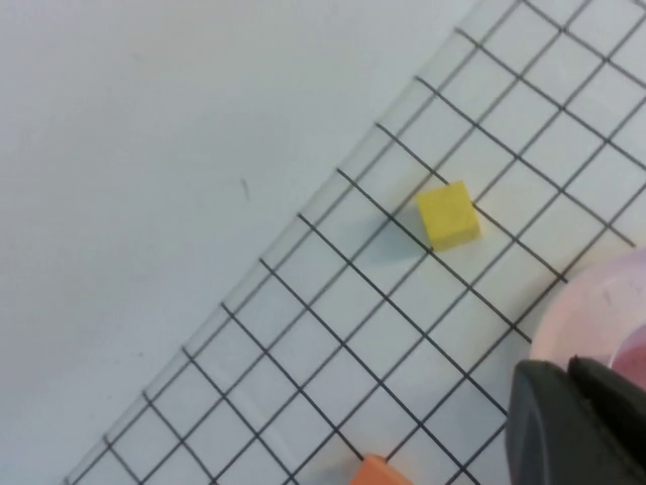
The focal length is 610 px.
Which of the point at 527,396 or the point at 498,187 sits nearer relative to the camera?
the point at 527,396

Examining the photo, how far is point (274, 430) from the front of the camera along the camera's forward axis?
490 mm

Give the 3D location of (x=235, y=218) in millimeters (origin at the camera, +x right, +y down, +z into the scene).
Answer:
(-70, -23, 479)

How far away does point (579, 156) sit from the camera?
47.5cm

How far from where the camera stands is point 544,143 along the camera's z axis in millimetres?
485

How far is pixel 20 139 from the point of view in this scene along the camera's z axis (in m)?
0.324

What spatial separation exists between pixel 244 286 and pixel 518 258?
0.731ft

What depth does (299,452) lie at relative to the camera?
48.1 centimetres

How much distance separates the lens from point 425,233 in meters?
0.492

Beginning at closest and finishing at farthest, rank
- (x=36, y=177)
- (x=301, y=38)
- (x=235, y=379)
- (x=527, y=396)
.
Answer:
(x=527, y=396) < (x=36, y=177) < (x=301, y=38) < (x=235, y=379)

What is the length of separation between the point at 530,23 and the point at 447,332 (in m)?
0.267

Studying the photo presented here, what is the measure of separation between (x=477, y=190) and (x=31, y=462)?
39.6cm

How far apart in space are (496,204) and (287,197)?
16.8cm

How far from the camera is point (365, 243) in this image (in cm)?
50.6

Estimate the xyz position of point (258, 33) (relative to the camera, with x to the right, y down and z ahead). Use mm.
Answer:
(-43, -139, 399)

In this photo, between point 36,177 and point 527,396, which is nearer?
point 527,396

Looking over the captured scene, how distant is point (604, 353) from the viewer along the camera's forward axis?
0.408 m

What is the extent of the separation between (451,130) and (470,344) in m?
0.176

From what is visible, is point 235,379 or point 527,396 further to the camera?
point 235,379

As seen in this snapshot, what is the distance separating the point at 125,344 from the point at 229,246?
10.7cm

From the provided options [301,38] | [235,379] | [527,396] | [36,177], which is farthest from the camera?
[235,379]

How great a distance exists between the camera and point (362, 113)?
0.519 metres

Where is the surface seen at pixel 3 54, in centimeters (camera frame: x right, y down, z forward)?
(-15.4, -9.3, 29.5)
